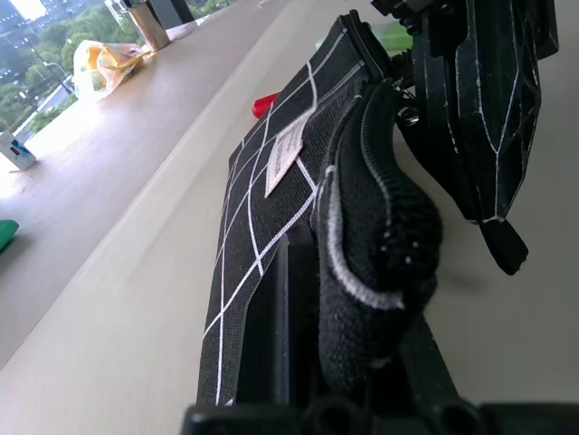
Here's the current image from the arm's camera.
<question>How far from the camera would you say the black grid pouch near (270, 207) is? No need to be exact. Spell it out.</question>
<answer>one hundred thirty-one millimetres</answer>
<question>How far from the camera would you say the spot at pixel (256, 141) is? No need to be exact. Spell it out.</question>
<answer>one hundred eighty-three millimetres</answer>
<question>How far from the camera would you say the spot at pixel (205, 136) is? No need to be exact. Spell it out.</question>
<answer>two hundred ninety-four millimetres</answer>
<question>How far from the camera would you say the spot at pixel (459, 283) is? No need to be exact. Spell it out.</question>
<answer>one hundred twenty-six millimetres</answer>
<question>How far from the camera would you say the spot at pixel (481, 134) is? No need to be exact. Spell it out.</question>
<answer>ninety-three millimetres</answer>
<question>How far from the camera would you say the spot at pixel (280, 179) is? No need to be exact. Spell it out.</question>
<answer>one hundred thirty-three millimetres</answer>
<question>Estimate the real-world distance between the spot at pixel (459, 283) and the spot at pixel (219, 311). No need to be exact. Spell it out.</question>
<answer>ninety millimetres</answer>
